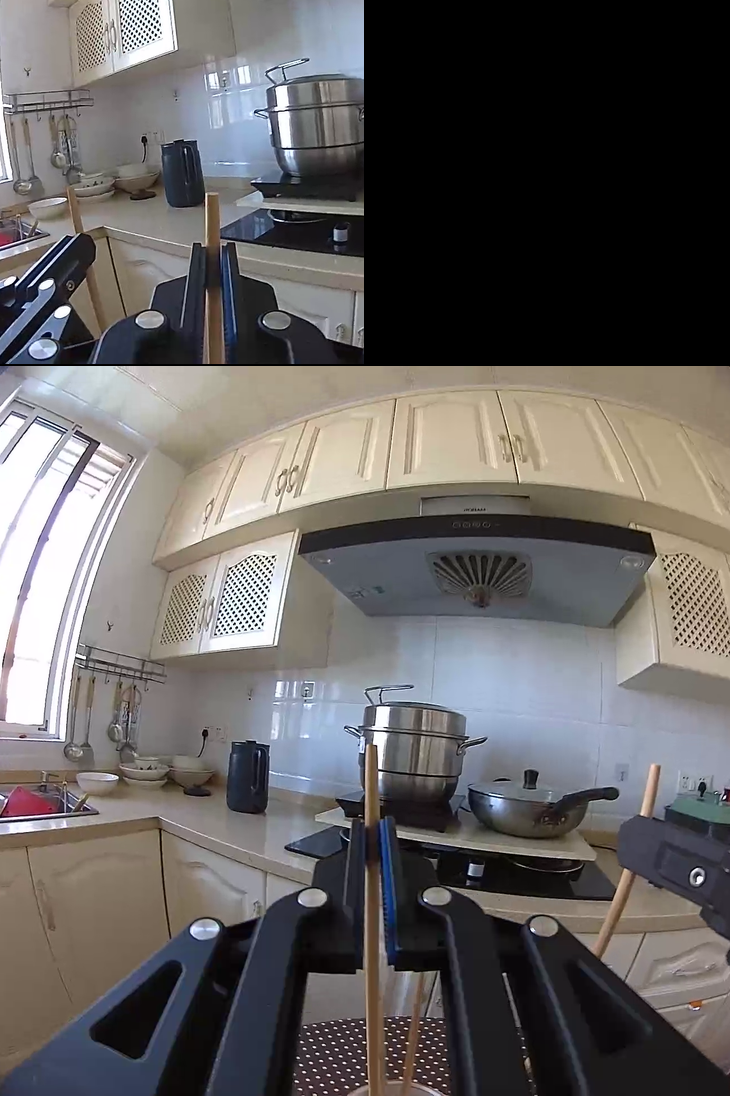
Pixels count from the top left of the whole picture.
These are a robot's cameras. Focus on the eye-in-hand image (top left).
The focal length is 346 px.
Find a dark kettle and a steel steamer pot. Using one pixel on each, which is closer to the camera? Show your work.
Dark kettle: pixel (181, 174), depth ≈ 120.6 cm
Steel steamer pot: pixel (318, 124), depth ≈ 78.3 cm
Comparison: 78.3 < 120.6
Answer: steel steamer pot
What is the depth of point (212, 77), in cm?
144.8
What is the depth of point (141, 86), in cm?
172.8
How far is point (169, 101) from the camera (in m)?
1.63
